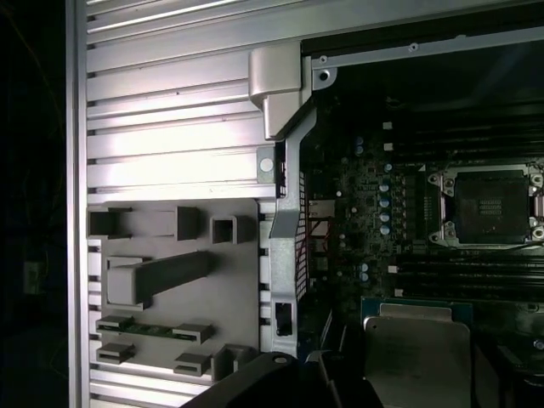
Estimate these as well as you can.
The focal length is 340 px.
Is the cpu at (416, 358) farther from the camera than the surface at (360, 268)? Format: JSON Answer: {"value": false}
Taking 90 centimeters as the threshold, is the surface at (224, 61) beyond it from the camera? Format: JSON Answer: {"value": false}
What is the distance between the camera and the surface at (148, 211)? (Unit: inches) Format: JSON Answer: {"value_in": 15.1}
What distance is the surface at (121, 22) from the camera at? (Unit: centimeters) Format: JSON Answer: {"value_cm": 40.6}
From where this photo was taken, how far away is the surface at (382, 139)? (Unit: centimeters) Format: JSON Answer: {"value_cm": 29.3}
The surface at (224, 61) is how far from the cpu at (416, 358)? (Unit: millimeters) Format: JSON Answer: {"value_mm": 343}
